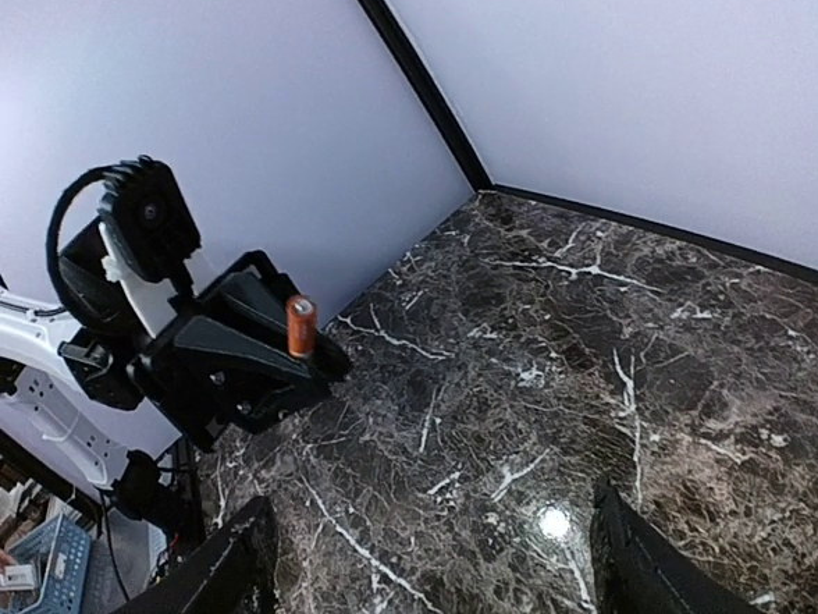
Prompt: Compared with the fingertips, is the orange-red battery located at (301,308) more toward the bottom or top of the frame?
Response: top

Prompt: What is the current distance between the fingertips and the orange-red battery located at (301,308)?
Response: 9.7 cm

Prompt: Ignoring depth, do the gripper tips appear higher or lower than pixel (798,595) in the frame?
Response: higher

